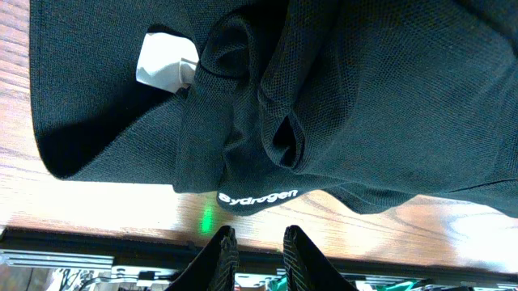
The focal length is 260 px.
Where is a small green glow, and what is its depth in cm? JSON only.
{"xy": [207, 225], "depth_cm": 27.7}
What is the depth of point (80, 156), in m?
0.137
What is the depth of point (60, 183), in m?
0.203
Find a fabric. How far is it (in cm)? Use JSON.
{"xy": [354, 64], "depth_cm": 9.6}
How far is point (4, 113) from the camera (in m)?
0.146
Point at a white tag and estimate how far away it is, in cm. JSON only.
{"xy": [167, 59], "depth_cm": 12.3}
